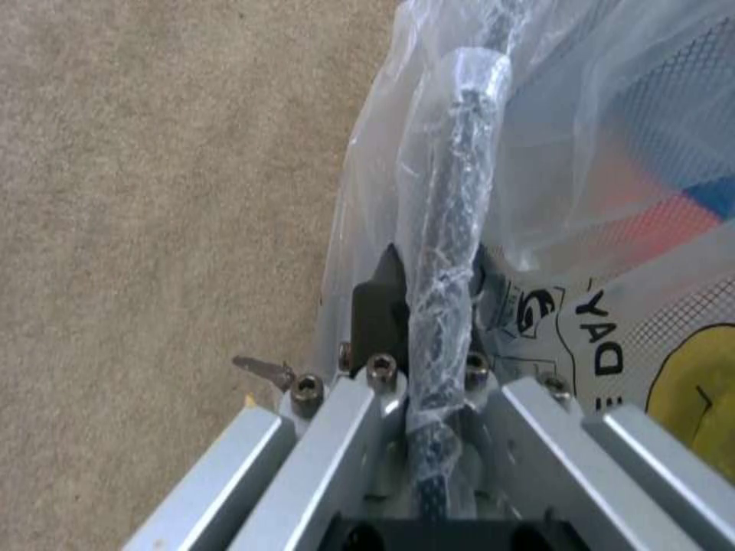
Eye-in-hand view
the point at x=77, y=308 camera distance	32.5 cm
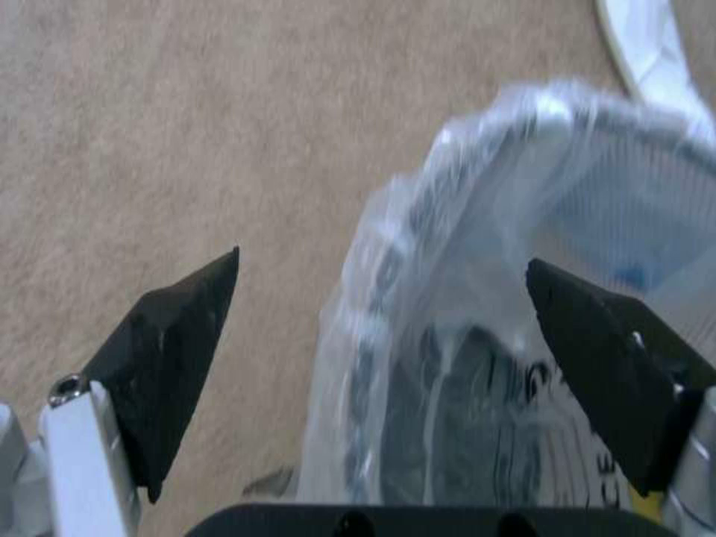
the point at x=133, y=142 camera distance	44.5 cm
